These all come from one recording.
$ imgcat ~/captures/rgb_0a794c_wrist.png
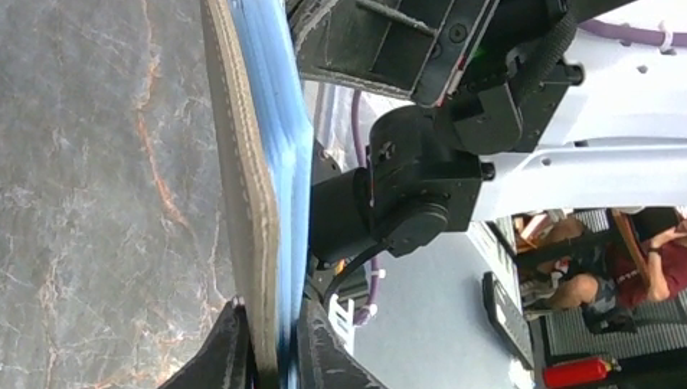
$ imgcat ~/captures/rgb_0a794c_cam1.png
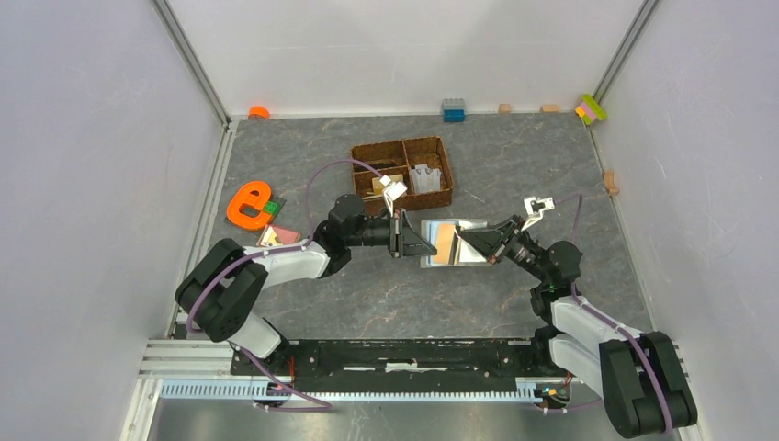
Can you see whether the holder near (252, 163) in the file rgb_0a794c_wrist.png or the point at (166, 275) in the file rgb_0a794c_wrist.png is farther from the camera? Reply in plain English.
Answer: The point at (166, 275) in the file rgb_0a794c_wrist.png.
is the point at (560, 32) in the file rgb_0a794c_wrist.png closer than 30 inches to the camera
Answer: Yes.
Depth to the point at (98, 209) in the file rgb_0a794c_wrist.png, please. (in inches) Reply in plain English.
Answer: The point at (98, 209) in the file rgb_0a794c_wrist.png sits about 12.8 inches away.
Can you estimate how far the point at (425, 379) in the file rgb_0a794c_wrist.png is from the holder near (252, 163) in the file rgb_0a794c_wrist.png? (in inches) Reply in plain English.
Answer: About 21.7 inches apart.
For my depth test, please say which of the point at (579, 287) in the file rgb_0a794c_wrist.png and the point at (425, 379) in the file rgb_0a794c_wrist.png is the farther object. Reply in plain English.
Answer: The point at (579, 287) in the file rgb_0a794c_wrist.png lies farther out.
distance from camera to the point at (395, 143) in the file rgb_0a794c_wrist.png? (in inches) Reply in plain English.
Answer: 16.6 inches.
